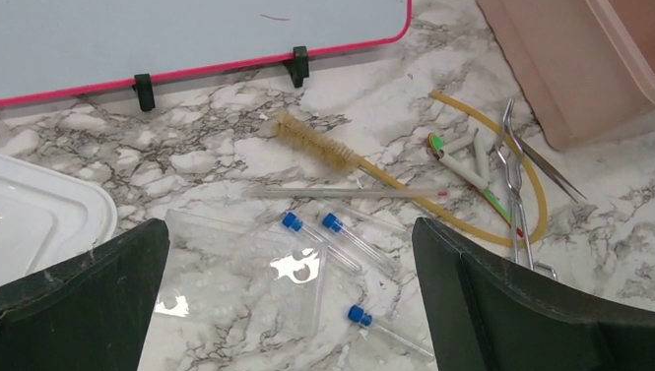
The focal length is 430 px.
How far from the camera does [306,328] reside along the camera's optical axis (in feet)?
1.178

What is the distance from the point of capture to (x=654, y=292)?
478 millimetres

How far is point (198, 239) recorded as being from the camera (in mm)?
360

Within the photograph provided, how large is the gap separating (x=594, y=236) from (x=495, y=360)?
1.553ft

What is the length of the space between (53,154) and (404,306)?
0.333 meters

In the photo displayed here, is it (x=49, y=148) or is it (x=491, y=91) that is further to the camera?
(x=491, y=91)

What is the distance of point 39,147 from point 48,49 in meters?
0.082

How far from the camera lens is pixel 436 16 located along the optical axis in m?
0.545

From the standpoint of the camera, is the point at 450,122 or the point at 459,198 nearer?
the point at 459,198

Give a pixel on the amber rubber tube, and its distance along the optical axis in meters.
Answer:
(539, 191), 0.481 meters

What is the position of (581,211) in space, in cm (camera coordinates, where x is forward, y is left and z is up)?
(49.2, -28.8, -2.9)

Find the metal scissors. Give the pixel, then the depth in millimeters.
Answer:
(512, 191), 469 millimeters

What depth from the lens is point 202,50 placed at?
1.255 ft

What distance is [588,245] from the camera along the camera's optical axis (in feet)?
1.562

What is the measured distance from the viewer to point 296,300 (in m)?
0.366

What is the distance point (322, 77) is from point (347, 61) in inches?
1.56

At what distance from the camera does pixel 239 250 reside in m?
0.367

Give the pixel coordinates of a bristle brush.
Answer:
(322, 147)

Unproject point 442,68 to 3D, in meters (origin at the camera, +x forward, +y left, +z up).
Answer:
(0.513, -0.138, 0.141)

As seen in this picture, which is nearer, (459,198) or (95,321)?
(95,321)
